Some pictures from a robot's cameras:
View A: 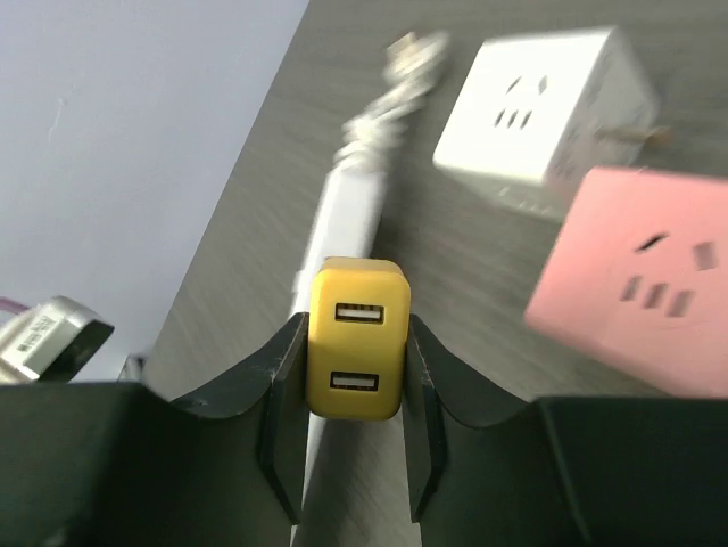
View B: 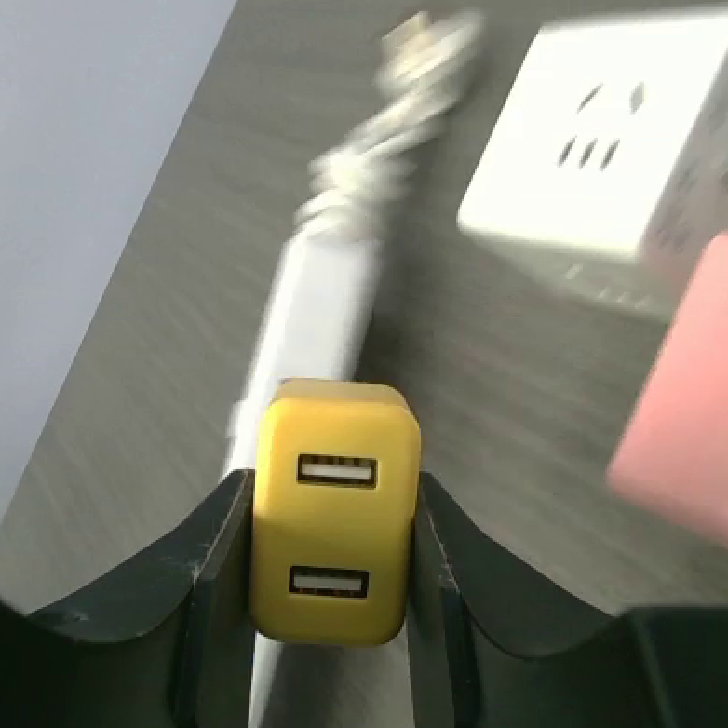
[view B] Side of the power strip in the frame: right.
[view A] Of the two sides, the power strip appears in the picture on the right.
